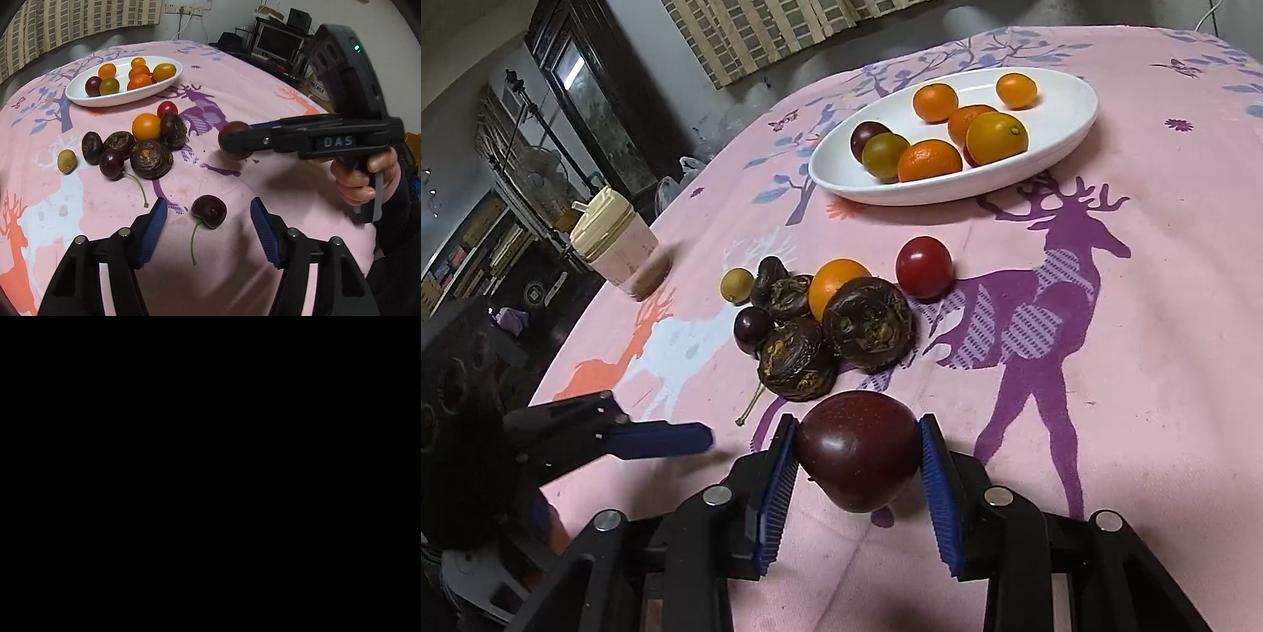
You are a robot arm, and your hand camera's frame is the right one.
Quick check: width of the dark red plum at column 855, row 452 (cm)? No need to be exact. Format: JSON
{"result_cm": 4}
In this picture, how far from the camera is the dark red plum at column 855, row 452 (cm)? No need to be exact. Format: JSON
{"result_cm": 10}
